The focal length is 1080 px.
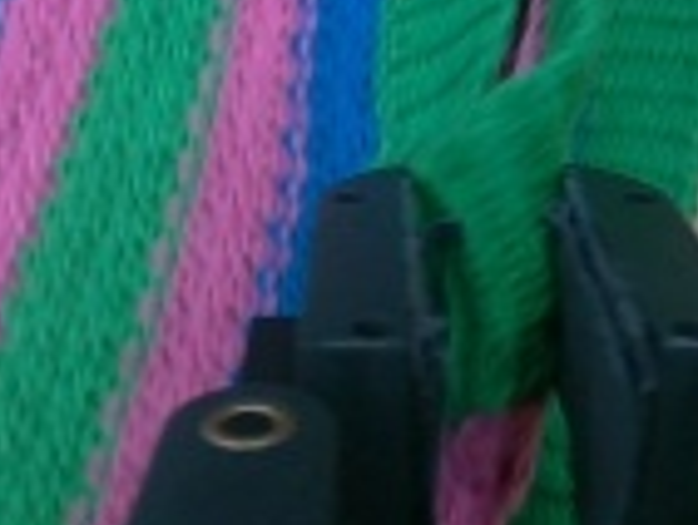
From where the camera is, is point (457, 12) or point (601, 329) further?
point (457, 12)

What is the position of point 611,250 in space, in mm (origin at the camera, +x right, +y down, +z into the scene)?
(22, -1, 88)

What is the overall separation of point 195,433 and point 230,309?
5.6 centimetres

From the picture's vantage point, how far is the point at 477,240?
104 millimetres

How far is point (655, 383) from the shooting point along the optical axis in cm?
7.5

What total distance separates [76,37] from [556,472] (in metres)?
0.086

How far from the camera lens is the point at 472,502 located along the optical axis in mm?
105

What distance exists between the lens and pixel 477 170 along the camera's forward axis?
0.344 feet

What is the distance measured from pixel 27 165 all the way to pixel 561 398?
0.077 meters

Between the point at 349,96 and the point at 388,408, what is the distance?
2.76 inches

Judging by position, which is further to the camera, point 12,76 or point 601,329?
point 12,76

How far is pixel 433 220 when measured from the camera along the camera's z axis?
4.11 inches

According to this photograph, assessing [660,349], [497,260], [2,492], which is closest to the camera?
[660,349]

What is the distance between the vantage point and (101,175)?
0.139 metres

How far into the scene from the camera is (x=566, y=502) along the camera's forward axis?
11.0 cm

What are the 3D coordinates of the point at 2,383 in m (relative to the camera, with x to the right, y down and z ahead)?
(-0.041, 0.014, 0.129)

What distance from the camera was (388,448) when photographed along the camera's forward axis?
79mm

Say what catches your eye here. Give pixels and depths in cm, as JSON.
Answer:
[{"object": "green hem", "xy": [497, 215], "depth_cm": 10.4}]
